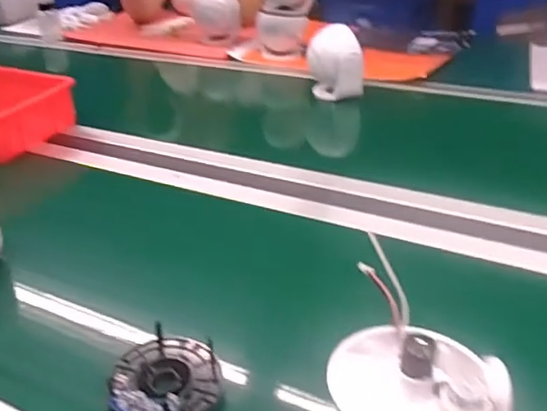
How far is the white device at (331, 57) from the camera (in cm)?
109.6
